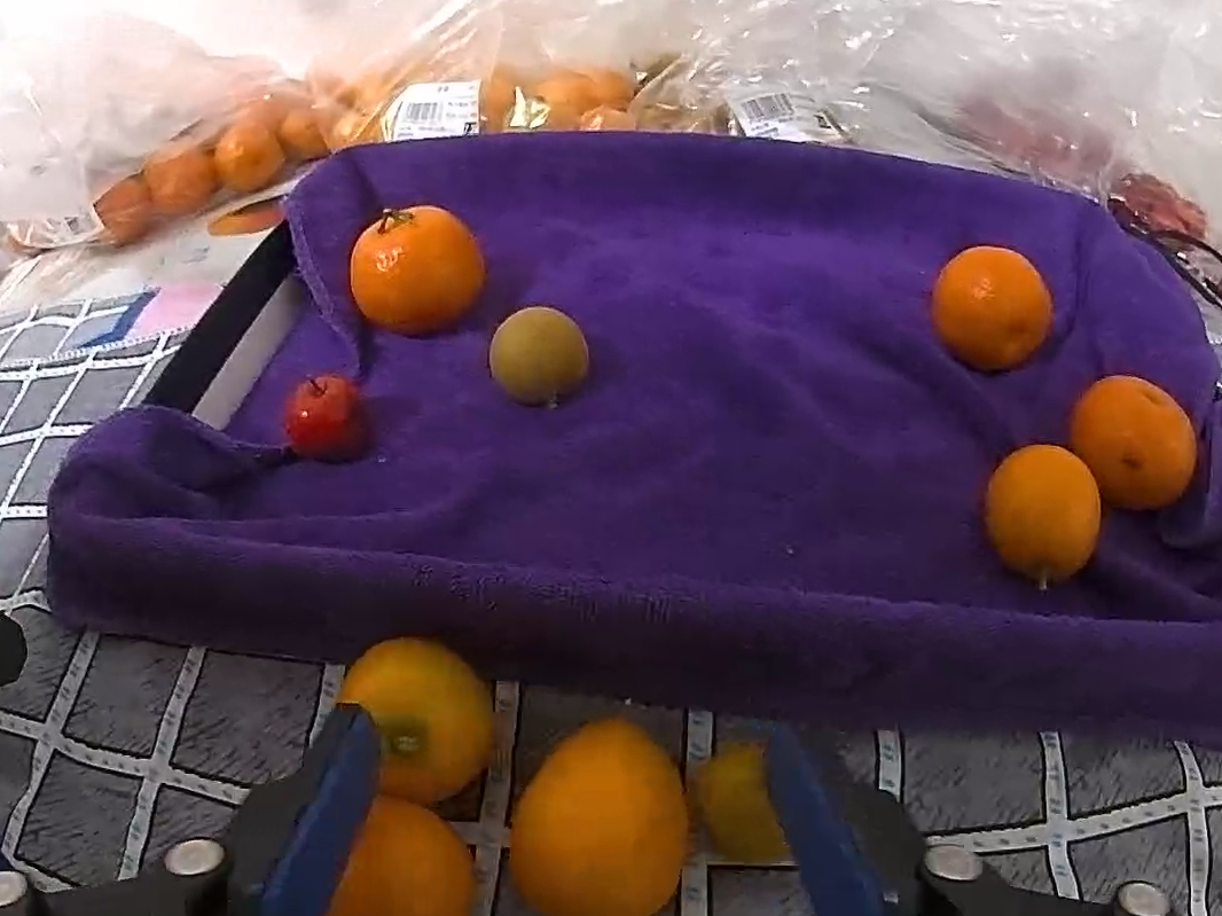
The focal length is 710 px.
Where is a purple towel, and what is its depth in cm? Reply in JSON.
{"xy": [676, 470], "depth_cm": 18.0}
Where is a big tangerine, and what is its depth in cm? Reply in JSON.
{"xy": [415, 269], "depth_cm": 20.1}
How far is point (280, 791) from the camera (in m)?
0.086
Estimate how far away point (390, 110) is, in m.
0.304
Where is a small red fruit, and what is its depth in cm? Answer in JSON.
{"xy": [323, 419], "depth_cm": 18.1}
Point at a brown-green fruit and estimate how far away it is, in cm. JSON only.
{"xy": [539, 355], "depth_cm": 18.6}
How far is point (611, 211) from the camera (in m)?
0.250
